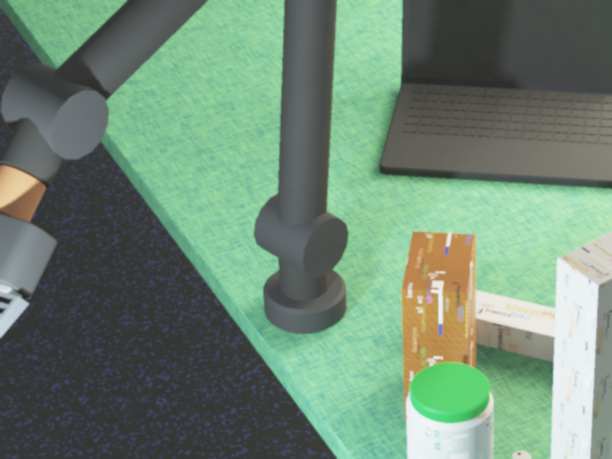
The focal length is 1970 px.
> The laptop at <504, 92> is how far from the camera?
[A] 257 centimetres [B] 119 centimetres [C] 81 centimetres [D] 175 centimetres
A
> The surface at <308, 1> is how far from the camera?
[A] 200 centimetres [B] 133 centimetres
A
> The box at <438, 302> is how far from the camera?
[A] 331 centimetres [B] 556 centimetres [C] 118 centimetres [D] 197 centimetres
D
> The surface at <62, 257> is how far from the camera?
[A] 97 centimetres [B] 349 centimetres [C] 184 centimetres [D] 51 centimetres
B
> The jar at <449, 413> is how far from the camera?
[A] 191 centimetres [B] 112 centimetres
A
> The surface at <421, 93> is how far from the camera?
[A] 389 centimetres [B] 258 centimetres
B
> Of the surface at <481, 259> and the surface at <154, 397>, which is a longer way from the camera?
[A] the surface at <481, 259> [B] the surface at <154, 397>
B
